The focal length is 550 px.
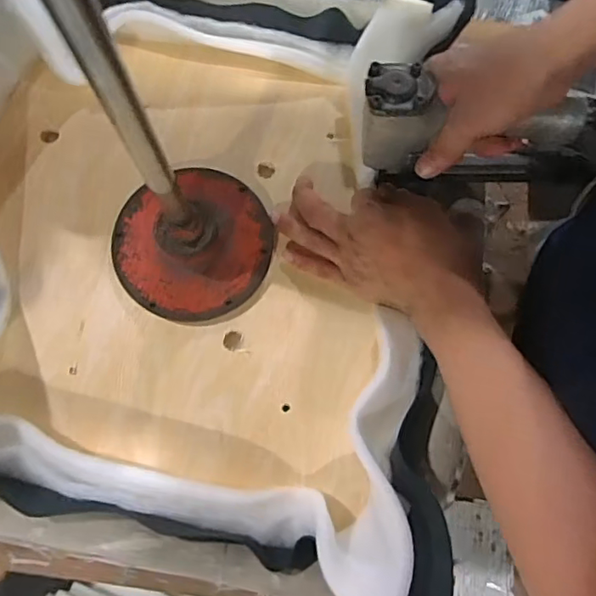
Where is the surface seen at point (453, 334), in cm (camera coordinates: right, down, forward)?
(11.4, 2.5, 40.8)

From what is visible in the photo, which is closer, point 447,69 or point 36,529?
point 447,69

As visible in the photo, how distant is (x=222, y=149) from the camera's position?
1.743 feet

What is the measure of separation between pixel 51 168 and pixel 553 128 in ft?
1.482

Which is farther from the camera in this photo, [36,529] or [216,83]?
[216,83]

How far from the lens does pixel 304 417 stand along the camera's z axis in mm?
486

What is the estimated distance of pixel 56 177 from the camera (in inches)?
20.55

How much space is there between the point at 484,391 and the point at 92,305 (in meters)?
0.339

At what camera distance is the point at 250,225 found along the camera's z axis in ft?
1.662

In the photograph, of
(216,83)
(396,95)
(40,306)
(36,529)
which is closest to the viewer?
(396,95)

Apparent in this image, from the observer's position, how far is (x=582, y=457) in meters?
0.327

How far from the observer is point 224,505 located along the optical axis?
451 mm

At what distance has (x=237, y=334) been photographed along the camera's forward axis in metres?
0.505

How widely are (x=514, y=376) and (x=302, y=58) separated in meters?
0.373

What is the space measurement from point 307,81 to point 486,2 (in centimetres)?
60.3

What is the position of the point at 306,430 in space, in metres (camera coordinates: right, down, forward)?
(0.007, 0.112, 0.484)

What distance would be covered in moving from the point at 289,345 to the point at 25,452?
234 mm

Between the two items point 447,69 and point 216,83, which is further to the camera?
point 216,83

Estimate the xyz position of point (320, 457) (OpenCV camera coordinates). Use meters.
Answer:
(0.018, 0.133, 0.478)

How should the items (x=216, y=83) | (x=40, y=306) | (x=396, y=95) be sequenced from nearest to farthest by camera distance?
(x=396, y=95), (x=40, y=306), (x=216, y=83)

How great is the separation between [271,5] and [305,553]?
0.503 m

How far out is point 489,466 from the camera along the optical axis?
35.9cm

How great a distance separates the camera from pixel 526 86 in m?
0.377
